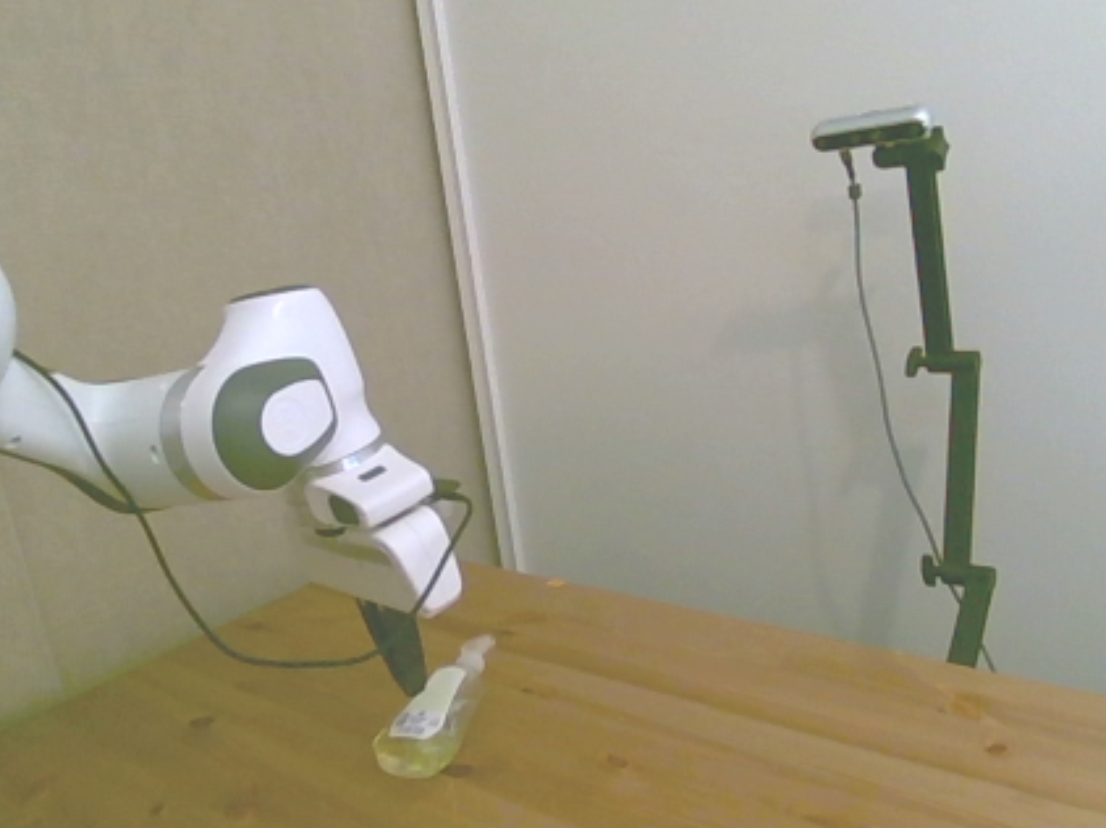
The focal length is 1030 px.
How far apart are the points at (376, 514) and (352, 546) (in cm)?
8.6
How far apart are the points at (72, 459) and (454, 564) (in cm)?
27.3
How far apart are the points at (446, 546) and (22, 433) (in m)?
0.292
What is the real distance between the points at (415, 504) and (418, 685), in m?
0.187
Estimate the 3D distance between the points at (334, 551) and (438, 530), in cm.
12.0
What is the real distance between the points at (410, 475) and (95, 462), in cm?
21.5
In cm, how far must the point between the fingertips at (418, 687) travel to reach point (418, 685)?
1.1
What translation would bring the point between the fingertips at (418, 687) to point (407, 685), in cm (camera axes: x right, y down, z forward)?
-0.7, -0.6, -1.4
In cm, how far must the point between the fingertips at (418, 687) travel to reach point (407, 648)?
4.6
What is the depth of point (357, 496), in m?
0.743
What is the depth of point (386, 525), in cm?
74.6
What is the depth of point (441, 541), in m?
0.758
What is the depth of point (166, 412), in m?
0.681
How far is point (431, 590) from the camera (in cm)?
75.0
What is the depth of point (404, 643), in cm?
83.7
